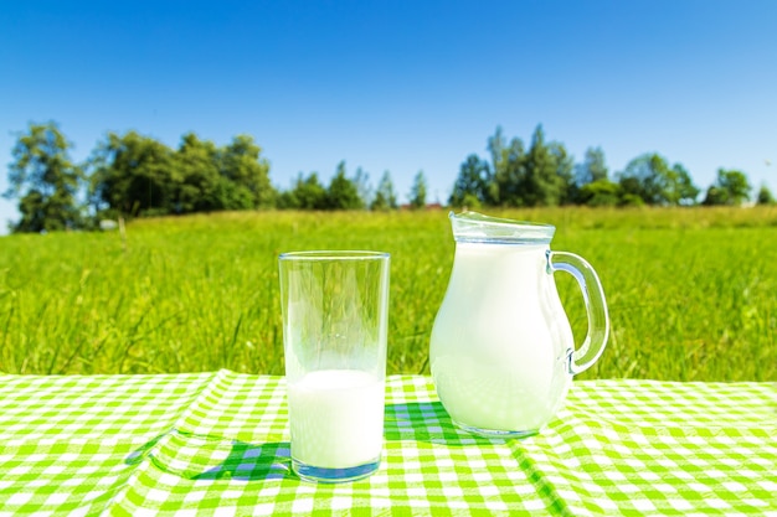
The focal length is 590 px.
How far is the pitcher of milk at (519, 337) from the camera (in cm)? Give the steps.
Edge pixels: (519, 221), (519, 436)
True span: about 32.3 cm
Span in pixels = 436 - 221 = 215 px
Distance = focal length * true span / span in pixels = 590 * 32.3 / 215 = 88.6 cm
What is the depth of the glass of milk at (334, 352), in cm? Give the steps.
Edge pixels: (333, 251), (333, 482)
True span: about 29.1 cm
Span in pixels = 482 - 251 = 231 px
Distance = focal length * true span / span in pixels = 590 * 29.1 / 231 = 74.3 cm
